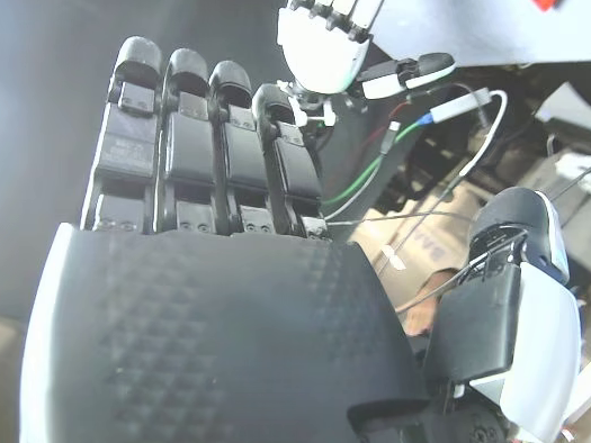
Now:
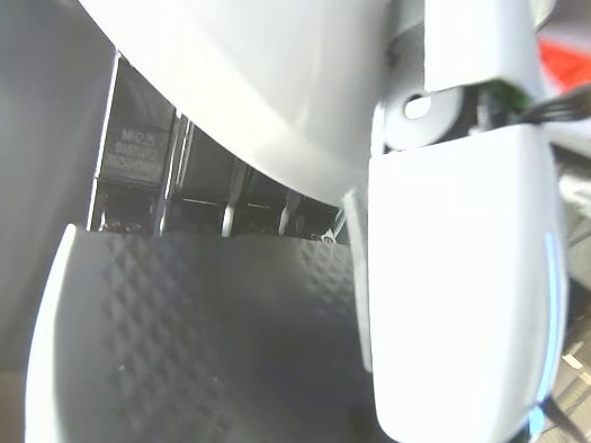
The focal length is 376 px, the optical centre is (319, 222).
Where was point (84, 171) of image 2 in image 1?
hidden
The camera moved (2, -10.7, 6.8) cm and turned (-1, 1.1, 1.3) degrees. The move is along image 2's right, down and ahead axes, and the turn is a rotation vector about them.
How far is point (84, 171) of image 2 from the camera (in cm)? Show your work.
In image 1: hidden, so can't triangulate
Depth ≈ 68.0 cm
